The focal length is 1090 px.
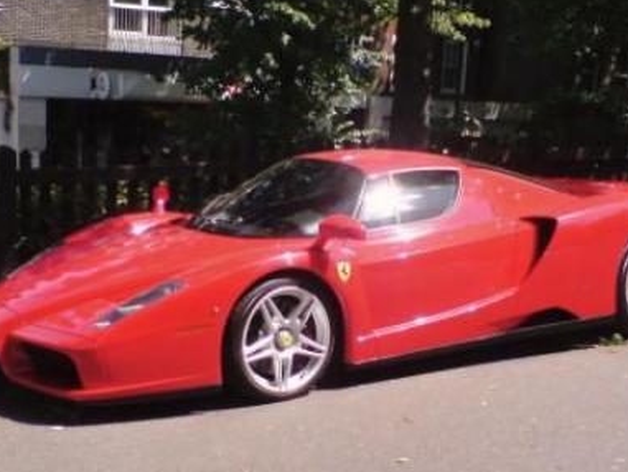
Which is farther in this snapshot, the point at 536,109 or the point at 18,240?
the point at 536,109

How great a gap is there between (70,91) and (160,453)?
2612 centimetres

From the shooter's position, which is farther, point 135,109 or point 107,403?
point 135,109

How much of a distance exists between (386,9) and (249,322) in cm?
947

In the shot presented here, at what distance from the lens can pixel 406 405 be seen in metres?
5.81

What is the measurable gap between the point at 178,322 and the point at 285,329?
643mm

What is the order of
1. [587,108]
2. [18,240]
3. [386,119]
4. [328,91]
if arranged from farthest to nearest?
[386,119], [587,108], [328,91], [18,240]

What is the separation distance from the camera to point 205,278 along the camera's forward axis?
561 centimetres

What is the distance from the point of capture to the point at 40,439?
520 centimetres

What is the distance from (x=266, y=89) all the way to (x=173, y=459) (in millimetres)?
9382

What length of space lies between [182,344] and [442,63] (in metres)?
30.8

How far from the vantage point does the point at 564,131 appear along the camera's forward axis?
48.7 ft

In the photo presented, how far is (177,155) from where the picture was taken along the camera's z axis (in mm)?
9552

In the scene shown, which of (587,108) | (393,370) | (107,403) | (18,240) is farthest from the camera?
(587,108)

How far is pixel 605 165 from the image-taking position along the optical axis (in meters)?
12.6

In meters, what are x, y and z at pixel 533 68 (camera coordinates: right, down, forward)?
(7.07, -5.39, 35.38)

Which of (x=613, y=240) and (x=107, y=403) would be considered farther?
(x=613, y=240)

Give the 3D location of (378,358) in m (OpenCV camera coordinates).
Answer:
(0.36, 0.69, 6.12)

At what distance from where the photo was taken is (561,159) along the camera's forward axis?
12149 mm

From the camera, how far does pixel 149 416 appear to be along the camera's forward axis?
5.61 m

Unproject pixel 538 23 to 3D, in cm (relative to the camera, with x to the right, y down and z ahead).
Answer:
(446, -421, 2189)

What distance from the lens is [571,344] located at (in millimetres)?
7251

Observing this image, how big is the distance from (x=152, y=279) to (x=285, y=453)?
48.3 inches
